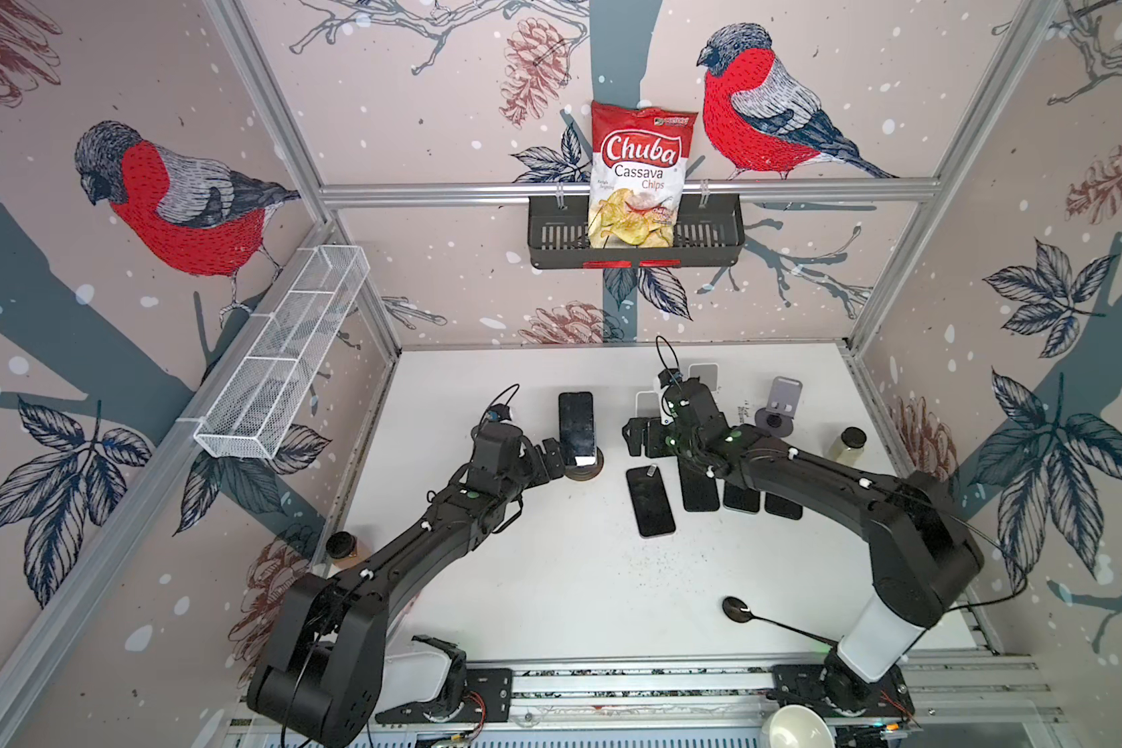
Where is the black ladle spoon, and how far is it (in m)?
(736, 609), 0.810 m
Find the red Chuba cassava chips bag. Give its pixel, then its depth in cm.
(637, 155), 84.5 cm
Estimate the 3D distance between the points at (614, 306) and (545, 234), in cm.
29.9
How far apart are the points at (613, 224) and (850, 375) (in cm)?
71.2
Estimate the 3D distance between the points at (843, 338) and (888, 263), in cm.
23.9
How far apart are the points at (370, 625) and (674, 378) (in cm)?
54.7
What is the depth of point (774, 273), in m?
1.135
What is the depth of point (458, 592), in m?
0.874
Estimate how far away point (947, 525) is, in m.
0.482
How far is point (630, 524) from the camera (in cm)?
92.9
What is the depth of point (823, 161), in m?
0.937
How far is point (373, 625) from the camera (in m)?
0.418
